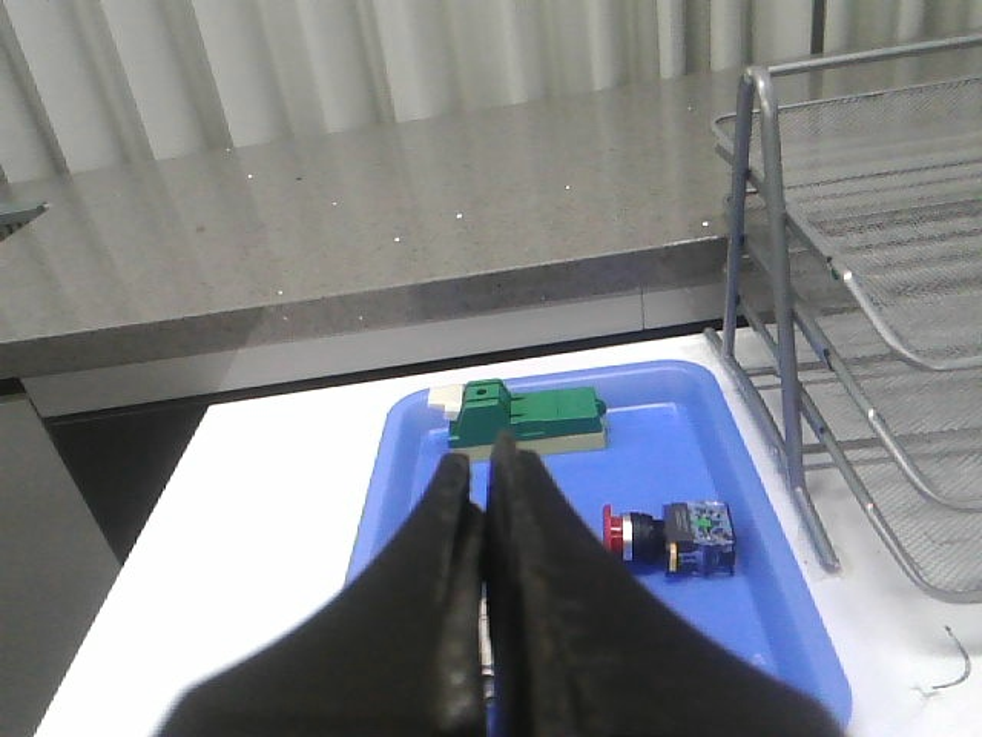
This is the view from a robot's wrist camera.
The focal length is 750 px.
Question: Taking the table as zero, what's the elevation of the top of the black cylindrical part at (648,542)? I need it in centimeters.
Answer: 3.3 centimeters.

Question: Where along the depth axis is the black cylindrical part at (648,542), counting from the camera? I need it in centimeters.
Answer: 45.0 centimeters.

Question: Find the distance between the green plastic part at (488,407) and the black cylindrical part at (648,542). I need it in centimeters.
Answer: 15.9 centimeters.

